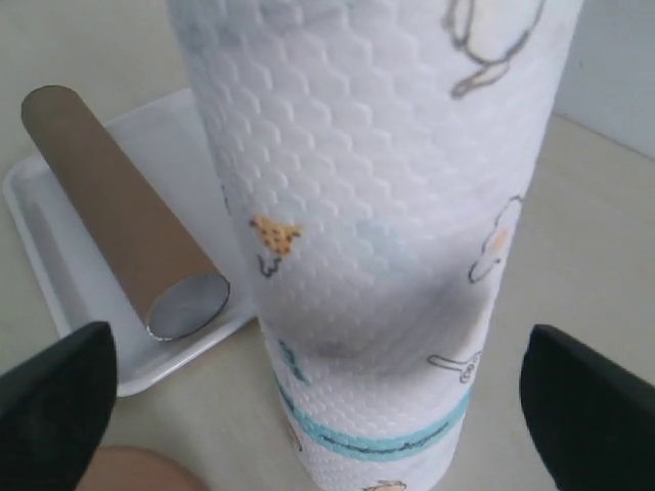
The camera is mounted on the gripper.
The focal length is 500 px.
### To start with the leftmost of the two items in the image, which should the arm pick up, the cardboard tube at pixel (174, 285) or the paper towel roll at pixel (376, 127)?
the cardboard tube

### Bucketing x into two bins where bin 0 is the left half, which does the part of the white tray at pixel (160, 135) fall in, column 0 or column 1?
column 0

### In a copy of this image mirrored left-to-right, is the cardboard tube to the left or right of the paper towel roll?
right

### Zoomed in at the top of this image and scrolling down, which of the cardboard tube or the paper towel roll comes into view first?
the paper towel roll

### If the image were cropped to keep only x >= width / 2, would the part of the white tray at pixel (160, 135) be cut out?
yes

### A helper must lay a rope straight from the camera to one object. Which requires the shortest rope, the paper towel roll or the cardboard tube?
the paper towel roll

